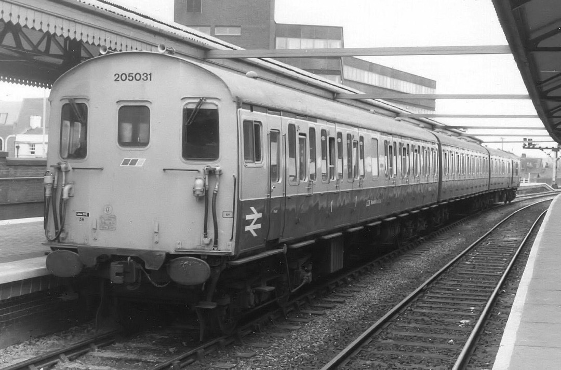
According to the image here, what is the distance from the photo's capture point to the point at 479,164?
3145 cm

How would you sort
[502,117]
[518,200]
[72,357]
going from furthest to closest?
[518,200]
[502,117]
[72,357]

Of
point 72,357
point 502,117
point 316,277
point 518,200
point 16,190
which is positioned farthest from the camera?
point 518,200

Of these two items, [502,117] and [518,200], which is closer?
[502,117]

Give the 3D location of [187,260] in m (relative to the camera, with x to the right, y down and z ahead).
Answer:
(-1.05, 0.85, 7.59)

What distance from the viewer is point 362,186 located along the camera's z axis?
12930 mm

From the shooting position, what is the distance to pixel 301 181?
9906 mm

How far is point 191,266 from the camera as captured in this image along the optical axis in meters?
7.58

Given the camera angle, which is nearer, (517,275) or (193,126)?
(193,126)

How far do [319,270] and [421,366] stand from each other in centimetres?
411

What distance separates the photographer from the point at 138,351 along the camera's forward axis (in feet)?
26.8

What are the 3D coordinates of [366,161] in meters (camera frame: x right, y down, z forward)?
(1.71, -0.47, 13.30)

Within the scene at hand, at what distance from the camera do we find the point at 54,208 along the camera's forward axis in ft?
27.0

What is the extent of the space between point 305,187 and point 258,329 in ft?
7.40

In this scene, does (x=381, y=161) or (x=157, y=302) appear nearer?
(x=157, y=302)

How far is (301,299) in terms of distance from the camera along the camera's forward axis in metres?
10.9

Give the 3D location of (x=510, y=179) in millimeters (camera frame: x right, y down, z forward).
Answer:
(15226, -343, 44469)

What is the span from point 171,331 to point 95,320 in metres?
1.03

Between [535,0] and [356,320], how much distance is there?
5173 millimetres

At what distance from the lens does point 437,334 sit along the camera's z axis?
930 centimetres

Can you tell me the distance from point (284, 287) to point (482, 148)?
26102 mm

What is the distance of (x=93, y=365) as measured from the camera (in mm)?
7590

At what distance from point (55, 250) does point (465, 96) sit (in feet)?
59.3
